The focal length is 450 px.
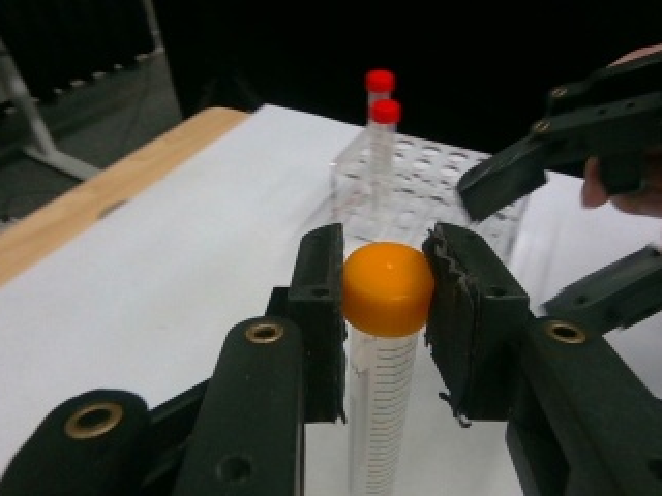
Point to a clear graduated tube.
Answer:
(383, 286)

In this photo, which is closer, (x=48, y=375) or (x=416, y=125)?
(x=48, y=375)

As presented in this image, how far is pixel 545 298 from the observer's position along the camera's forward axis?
0.348 meters

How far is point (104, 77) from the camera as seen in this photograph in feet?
7.428

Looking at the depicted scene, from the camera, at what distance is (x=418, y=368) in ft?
1.003

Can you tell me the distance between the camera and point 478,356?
74 mm

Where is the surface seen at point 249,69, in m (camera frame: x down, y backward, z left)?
(-0.551, -1.391, 0.250)

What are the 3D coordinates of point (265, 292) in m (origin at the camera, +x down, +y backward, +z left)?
(0.036, -0.362, 0.052)

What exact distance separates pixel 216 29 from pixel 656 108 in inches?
54.66

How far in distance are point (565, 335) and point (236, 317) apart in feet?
0.980

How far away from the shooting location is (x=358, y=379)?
105mm

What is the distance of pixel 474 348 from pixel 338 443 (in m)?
0.222

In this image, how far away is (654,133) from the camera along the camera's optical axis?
0.177 metres

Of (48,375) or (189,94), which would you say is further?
(189,94)

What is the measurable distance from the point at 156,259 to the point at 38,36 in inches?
82.85

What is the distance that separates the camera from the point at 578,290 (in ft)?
0.474

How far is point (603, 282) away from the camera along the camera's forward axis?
142 mm

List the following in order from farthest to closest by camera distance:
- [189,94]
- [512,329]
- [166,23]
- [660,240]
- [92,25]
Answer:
[92,25] → [189,94] → [166,23] → [660,240] → [512,329]
